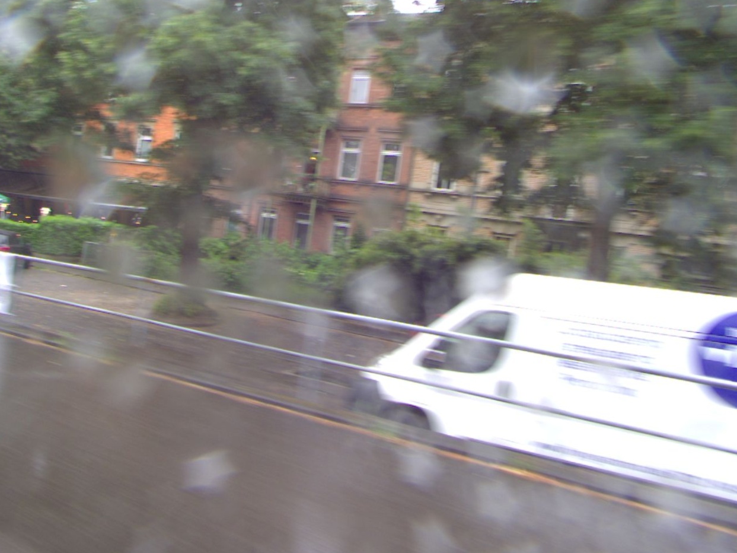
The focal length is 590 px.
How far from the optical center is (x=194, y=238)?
16.1m

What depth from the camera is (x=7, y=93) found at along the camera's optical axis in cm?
1130

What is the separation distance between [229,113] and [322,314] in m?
10.9

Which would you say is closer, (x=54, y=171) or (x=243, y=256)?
(x=243, y=256)

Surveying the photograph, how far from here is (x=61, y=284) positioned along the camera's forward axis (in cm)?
2010

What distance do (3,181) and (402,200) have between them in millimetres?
26216

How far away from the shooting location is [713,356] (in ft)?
19.1

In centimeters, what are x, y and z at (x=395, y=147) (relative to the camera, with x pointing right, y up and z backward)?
(139, 655, -3087)

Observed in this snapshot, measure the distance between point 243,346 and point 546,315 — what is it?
9.49 m

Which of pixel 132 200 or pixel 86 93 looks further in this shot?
pixel 132 200

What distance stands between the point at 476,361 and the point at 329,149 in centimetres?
2360

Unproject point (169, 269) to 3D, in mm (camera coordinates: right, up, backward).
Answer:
(-8335, 282, -24032)

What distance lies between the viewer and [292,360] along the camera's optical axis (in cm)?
1353

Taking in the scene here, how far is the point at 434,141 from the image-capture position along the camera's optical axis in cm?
1161

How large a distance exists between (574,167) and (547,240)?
16.3 m

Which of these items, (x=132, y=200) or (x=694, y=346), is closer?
(x=694, y=346)

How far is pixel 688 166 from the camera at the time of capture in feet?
30.0

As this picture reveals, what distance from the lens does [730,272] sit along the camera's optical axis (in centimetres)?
1411

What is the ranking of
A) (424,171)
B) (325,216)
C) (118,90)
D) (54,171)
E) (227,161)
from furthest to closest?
(54,171)
(325,216)
(424,171)
(227,161)
(118,90)

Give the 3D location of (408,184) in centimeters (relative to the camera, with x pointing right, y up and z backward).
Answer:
(184, 415, -2739)

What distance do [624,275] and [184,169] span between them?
45.7 feet

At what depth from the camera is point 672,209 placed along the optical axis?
14606 mm

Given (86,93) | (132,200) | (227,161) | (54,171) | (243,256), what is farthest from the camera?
(54,171)
